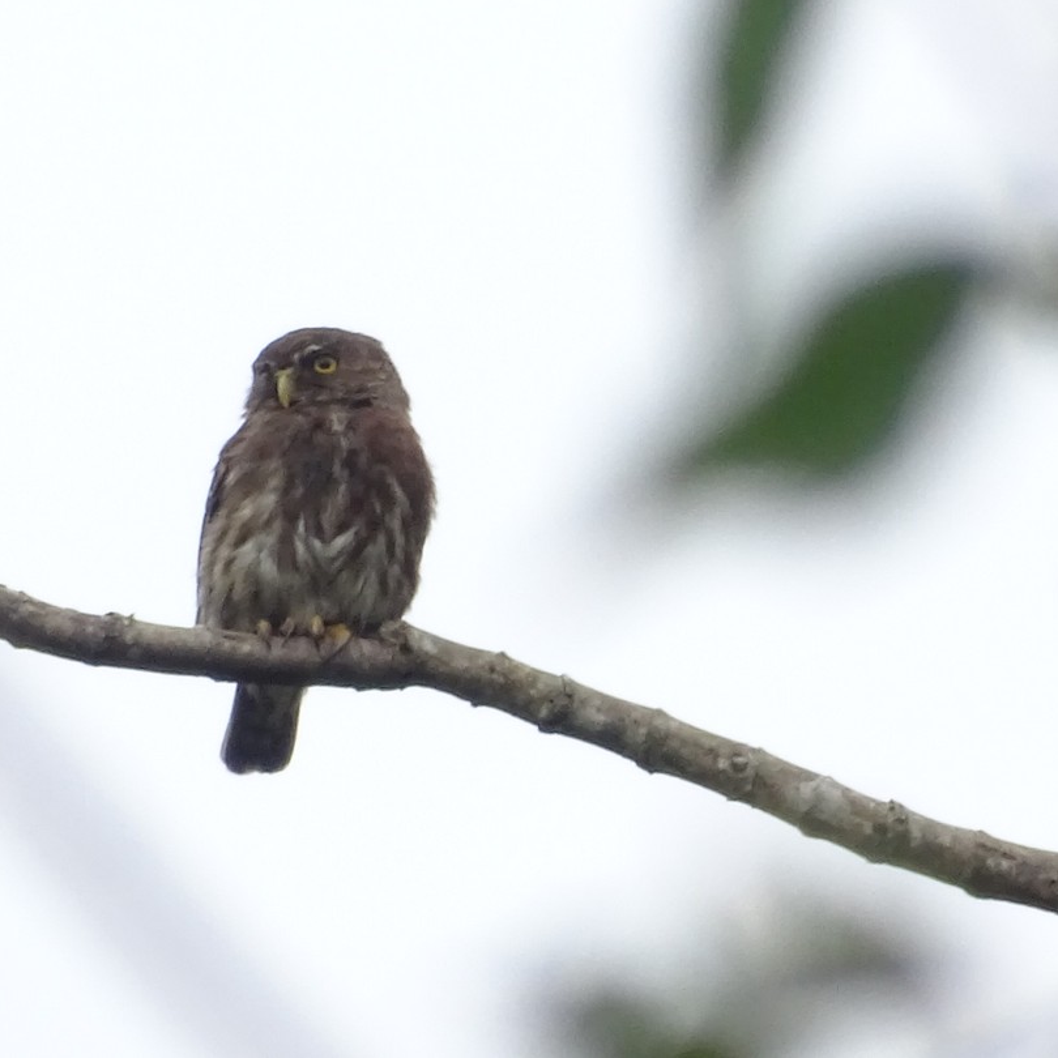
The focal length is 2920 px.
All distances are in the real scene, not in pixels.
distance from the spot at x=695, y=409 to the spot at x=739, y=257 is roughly 2.3 cm
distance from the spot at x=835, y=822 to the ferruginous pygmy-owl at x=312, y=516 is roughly 34.4 cm
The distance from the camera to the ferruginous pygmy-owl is 102.8 cm.
